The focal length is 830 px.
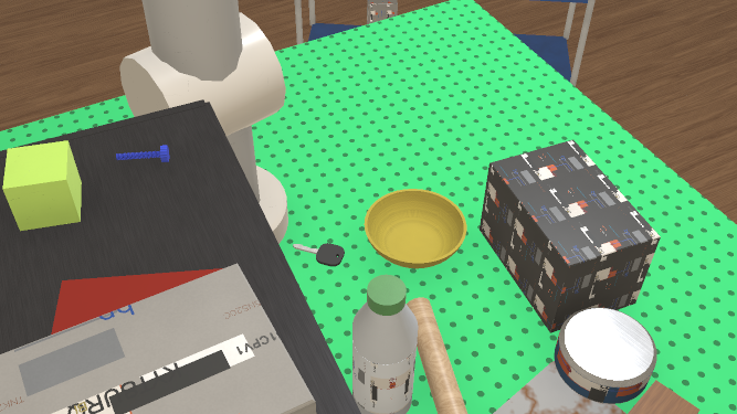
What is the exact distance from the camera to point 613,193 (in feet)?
2.577

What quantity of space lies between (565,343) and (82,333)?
542mm

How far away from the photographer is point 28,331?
0.479m

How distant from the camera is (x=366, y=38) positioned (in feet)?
3.728

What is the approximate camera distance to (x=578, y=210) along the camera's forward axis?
77.0cm

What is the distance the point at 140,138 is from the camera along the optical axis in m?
0.600

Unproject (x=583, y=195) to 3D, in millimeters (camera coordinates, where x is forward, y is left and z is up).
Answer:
(783, -203, 11)

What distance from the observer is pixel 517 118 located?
1.016m

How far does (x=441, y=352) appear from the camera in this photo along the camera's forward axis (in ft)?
2.435

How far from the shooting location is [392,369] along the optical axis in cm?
66.4

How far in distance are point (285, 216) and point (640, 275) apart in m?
0.354

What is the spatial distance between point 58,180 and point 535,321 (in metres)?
0.474

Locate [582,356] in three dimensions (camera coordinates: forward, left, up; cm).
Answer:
(72.9, -18.7, -13.0)

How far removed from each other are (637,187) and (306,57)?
0.456 m

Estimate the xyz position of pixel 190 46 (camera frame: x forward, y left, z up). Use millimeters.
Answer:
(675, 146, 132)

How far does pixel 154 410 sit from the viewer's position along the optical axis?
0.254 meters

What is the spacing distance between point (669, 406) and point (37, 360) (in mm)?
579
